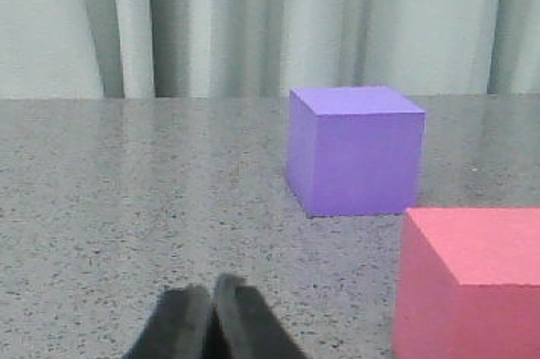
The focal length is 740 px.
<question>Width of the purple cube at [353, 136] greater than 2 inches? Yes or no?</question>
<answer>Yes.</answer>
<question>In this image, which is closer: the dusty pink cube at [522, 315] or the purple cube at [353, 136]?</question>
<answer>The dusty pink cube.</answer>
